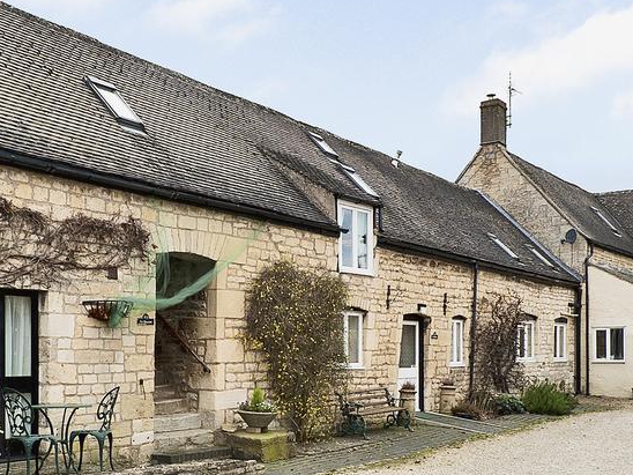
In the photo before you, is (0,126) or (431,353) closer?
(0,126)

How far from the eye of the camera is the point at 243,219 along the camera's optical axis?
1261cm

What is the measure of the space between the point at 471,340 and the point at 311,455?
8824 millimetres

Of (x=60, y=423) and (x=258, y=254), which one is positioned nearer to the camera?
(x=60, y=423)

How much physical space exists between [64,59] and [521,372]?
14.4 metres

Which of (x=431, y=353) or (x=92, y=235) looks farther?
(x=431, y=353)

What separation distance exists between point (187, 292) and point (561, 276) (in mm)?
16646

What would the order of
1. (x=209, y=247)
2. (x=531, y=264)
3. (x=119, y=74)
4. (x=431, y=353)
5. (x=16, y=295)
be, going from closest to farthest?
(x=16, y=295) < (x=209, y=247) < (x=119, y=74) < (x=431, y=353) < (x=531, y=264)

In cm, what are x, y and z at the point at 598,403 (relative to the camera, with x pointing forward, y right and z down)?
(2304, 740, 451)

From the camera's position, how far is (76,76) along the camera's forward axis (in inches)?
489

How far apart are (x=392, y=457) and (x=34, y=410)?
5425 millimetres

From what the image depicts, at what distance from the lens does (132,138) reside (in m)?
11.6

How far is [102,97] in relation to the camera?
40.4 ft

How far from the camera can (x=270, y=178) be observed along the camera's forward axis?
47.5 feet

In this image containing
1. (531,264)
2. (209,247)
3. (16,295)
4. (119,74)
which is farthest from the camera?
(531,264)

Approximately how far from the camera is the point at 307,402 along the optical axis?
1309 cm

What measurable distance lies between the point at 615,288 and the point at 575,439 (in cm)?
1181

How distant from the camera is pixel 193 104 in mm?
15511

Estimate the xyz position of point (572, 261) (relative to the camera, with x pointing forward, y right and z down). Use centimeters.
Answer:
(2648, 755, 84)

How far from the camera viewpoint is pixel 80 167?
9532mm

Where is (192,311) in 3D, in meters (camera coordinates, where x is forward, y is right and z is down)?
(12.03, -1.85, 1.09)

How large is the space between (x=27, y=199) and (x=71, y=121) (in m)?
2.01

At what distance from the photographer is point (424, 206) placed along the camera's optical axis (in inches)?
837
